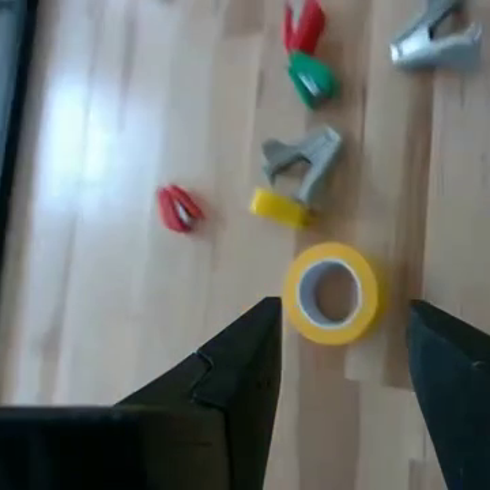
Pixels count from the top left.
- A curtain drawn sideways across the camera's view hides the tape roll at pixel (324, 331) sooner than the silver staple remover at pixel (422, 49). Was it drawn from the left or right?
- Left.
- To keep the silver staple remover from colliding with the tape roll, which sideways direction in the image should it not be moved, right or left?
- Left.
